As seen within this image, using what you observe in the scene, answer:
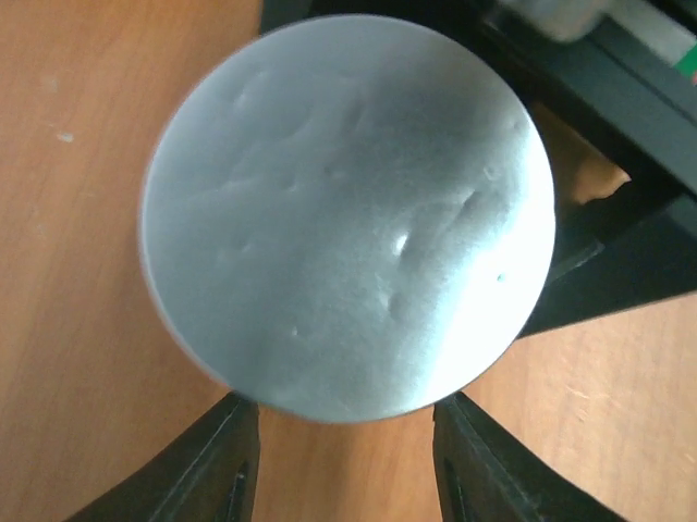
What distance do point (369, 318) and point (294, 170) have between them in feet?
0.104

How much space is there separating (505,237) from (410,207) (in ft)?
0.061

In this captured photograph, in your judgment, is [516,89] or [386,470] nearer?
[516,89]

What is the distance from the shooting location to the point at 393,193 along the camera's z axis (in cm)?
8.1

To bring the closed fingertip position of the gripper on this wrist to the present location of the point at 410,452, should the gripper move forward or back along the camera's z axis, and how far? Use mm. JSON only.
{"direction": "forward", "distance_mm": 43}

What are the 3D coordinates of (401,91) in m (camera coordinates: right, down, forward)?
(0.011, -0.033, 0.082)

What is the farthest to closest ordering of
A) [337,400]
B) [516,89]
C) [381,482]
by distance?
[381,482]
[516,89]
[337,400]

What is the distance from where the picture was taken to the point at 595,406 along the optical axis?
0.135m

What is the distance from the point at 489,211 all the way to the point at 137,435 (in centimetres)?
13.8

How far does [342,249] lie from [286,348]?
0.021 metres

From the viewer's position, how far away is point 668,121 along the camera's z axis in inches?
3.02

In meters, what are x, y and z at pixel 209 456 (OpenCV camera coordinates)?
(-0.021, 0.030, 0.066)

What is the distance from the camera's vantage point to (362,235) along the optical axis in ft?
0.263

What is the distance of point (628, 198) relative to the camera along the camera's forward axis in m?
0.083

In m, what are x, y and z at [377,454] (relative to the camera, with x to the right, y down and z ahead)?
(0.011, 0.063, 0.139)

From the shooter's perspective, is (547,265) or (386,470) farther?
(386,470)

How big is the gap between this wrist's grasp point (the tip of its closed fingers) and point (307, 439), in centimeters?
5.4

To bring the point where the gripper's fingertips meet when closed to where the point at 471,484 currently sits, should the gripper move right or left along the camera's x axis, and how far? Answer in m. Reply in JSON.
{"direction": "right", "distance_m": 0.021}

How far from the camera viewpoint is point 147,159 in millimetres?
161

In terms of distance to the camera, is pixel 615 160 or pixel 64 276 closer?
pixel 615 160

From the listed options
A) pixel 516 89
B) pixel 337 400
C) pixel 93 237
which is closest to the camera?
pixel 337 400

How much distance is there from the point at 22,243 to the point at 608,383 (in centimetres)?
21.4

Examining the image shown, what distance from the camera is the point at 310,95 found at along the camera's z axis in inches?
3.27

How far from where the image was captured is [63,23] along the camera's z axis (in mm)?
172

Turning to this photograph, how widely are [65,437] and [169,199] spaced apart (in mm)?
119

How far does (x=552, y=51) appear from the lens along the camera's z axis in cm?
8.1

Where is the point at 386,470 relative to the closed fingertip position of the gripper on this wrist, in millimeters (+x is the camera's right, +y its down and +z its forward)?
(13, 33, 43)
